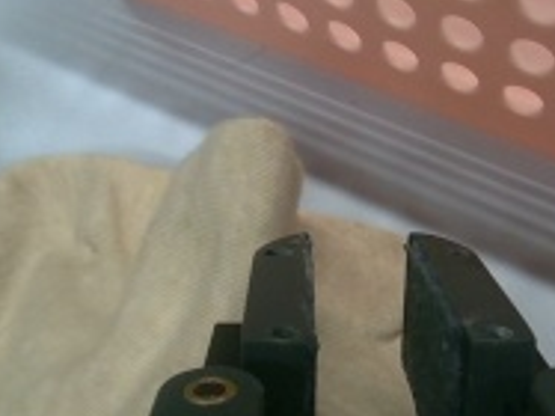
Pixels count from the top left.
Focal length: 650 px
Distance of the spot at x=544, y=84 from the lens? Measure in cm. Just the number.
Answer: 13.3
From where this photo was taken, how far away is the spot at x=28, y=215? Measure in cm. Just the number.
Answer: 17.1
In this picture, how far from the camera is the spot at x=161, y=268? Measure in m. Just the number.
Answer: 0.156
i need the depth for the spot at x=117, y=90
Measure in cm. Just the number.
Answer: 19.7
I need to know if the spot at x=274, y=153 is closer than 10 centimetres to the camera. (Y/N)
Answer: N
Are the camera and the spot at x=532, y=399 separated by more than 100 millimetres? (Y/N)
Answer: N
